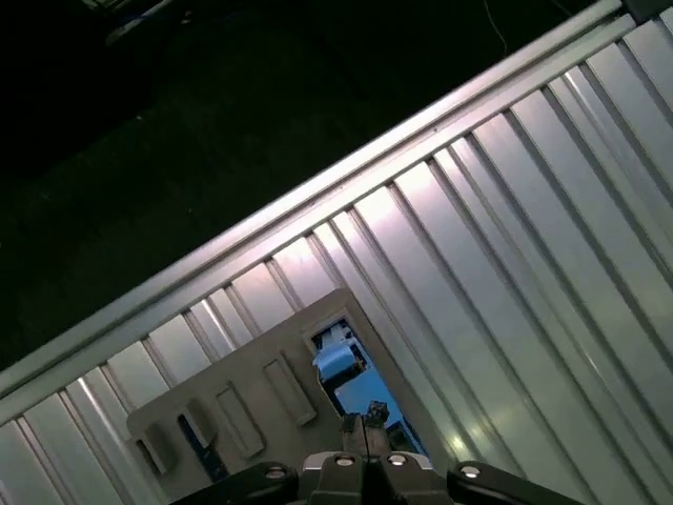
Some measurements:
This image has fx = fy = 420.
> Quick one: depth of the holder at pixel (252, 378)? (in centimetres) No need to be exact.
33
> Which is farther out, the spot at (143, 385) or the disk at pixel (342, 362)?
spot at (143, 385)
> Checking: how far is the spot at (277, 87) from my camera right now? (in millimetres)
1173
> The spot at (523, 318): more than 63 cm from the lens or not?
no
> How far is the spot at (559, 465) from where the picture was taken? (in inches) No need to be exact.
13
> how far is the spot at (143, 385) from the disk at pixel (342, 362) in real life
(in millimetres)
229
